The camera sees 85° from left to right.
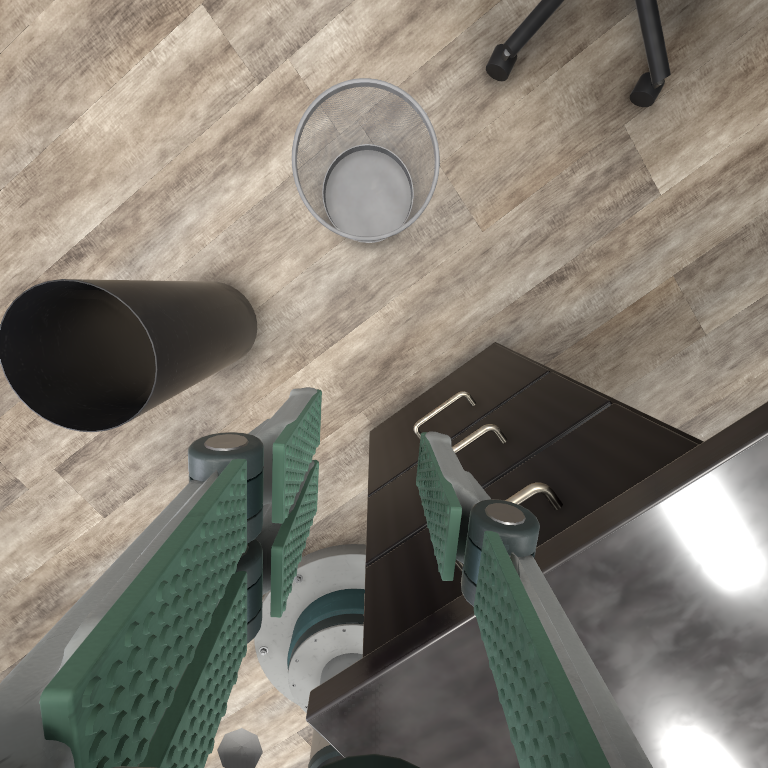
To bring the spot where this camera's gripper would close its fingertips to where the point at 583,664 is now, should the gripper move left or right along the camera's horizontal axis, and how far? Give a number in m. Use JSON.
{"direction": "right", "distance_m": 0.046}

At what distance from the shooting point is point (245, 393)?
3.422ft

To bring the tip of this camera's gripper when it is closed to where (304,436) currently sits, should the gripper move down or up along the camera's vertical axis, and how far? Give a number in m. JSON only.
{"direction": "up", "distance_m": 0.020}

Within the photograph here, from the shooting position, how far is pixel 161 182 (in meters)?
0.93

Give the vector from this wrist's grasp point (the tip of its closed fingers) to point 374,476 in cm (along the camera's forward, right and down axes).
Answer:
(58.0, -1.1, 12.9)

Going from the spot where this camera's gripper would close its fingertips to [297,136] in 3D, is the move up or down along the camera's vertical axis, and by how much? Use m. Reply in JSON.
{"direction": "up", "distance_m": 0.431}

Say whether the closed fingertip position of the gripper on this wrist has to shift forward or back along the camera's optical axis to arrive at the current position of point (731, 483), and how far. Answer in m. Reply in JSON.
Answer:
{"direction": "forward", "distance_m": 0.115}

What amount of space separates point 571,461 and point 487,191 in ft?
2.38

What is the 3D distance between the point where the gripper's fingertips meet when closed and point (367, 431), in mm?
907

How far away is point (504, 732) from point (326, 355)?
2.661 ft

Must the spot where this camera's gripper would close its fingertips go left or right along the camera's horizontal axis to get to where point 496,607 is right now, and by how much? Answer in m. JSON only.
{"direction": "right", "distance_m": 0.034}

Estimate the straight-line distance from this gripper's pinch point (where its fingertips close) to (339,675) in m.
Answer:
0.27

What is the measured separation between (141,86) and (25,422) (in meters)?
0.84

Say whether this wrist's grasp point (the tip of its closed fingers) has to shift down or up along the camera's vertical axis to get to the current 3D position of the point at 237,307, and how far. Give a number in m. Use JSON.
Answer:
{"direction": "up", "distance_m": 0.202}

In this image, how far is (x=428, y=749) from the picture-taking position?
1.102ft

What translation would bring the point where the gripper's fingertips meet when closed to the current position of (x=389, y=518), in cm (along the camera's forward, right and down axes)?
(41.7, 1.4, 15.2)

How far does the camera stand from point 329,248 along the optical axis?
96.7 cm

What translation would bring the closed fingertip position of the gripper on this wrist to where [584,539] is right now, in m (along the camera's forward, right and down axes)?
(0.128, 0.151, 0.074)

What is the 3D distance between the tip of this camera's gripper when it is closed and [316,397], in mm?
39

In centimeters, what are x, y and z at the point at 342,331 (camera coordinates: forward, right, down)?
(101.2, -10.1, -12.8)
